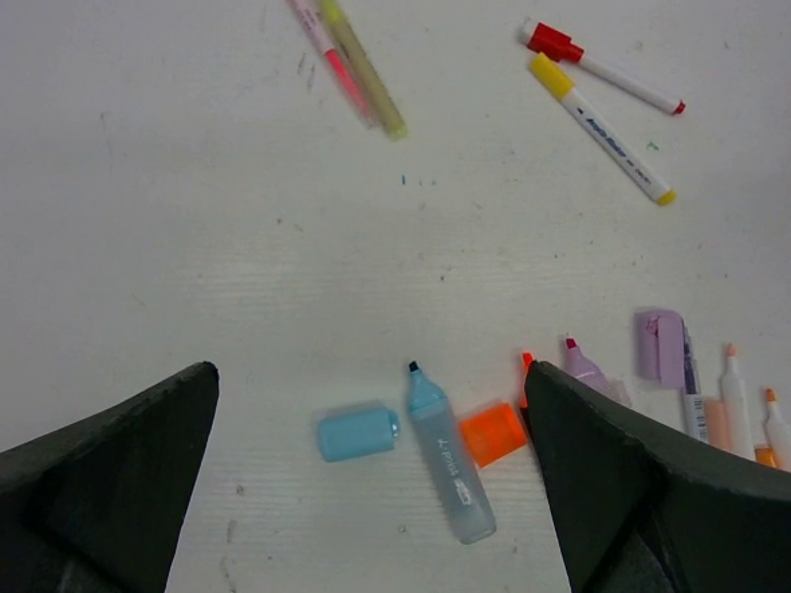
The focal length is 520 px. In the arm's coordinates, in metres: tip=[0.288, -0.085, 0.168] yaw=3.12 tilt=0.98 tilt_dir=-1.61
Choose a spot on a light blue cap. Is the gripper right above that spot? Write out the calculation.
Light blue cap: at (357, 434)
Where the gripper would land: (380, 363)
Offset right in the image ≈ -0.012 m
Offset up in the image ≈ -0.037 m
Image right, in the arm's axes = (cos(yaw), sin(yaw)) = (cos(3.12), sin(3.12)) = (-1.000, 0.022)
Image up, in the arm's axes = (-sin(yaw), cos(yaw)) = (-0.022, -1.000)
Move = offset right × image right + offset up × image up = -0.012 × (-1.000, 0.022) + (-0.037) × (-0.022, -1.000) = (0.013, 0.037) m
New position = tip + move = (0.288, -0.085) + (0.013, 0.037) = (0.301, -0.048) m
Length of the move = √(0.013² + 0.037²) = 0.039 m
Lined up (within 0.02 m)? 0.039 ≥ 0.02, so no
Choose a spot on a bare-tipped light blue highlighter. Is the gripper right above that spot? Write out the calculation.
Bare-tipped light blue highlighter: at (447, 454)
Where the gripper would land: (380, 363)
Offset right in the image ≈ 0.036 m
Offset up in the image ≈ -0.048 m
Image right, in the arm's axes = (cos(yaw), sin(yaw)) = (cos(3.12), sin(3.12)) = (-1.000, 0.022)
Image up, in the arm's axes = (-sin(yaw), cos(yaw)) = (-0.022, -1.000)
Move = offset right × image right + offset up × image up = 0.036 × (-1.000, 0.022) + (-0.048) × (-0.022, -1.000) = (-0.035, 0.049) m
New position = tip + move = (0.288, -0.085) + (-0.035, 0.049) = (0.253, -0.036) m
Length of the move = √((-0.035)² + 0.049²) = 0.060 m
Lined up (within 0.02 m)? 0.060 ≥ 0.02, so no
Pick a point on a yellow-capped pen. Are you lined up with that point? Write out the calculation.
Yellow-capped pen: at (603, 133)
Where the gripper would land: (380, 363)
Offset right in the image ≈ 0.135 m
Offset up in the image ≈ 0.140 m
Image right, in the arm's axes = (cos(yaw), sin(yaw)) = (cos(3.12), sin(3.12)) = (-1.000, 0.022)
Image up, in the arm's axes = (-sin(yaw), cos(yaw)) = (-0.022, -1.000)
Move = offset right × image right + offset up × image up = 0.135 × (-1.000, 0.022) + 0.140 × (-0.022, -1.000) = (-0.138, -0.137) m
New position = tip + move = (0.288, -0.085) + (-0.138, -0.137) = (0.150, -0.222) m
Length of the move = √((-0.138)² + (-0.137)²) = 0.194 m
Lined up (within 0.02 m)? 0.194 ≥ 0.02, so no
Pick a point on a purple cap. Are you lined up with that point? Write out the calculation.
Purple cap: at (662, 348)
Where the gripper would land: (380, 363)
Offset right in the image ≈ 0.160 m
Offset up in the image ≈ 0.008 m
Image right, in the arm's axes = (cos(yaw), sin(yaw)) = (cos(3.12), sin(3.12)) = (-1.000, 0.022)
Image up, in the arm's axes = (-sin(yaw), cos(yaw)) = (-0.022, -1.000)
Move = offset right × image right + offset up × image up = 0.160 × (-1.000, 0.022) + 0.008 × (-0.022, -1.000) = (-0.160, -0.004) m
New position = tip + move = (0.288, -0.085) + (-0.160, -0.004) = (0.128, -0.089) m
Length of the move = √((-0.160)² + (-0.004)²) = 0.160 m
Lined up (within 0.02 m)? 0.160 ≥ 0.02, so no
